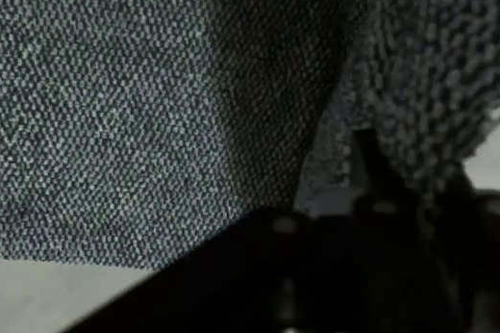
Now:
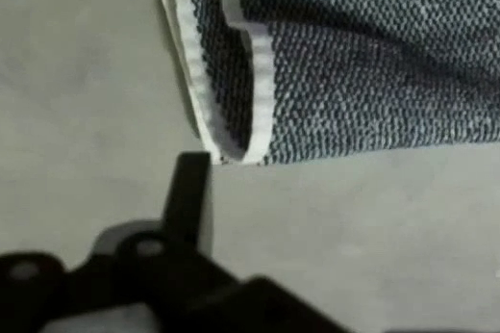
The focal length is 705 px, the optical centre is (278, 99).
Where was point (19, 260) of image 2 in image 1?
on the gripper
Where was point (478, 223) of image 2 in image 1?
out of view
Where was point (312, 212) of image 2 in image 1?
out of view
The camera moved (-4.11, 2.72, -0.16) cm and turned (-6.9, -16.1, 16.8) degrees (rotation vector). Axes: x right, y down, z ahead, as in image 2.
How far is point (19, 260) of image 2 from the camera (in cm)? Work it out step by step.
Same point in image 1: it moves with the camera, so can't triangulate
Estimated depth ≈ 10.7 cm
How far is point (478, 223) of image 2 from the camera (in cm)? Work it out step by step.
Same point in image 1: out of view, so can't triangulate
Estimated depth ≈ 40.9 cm
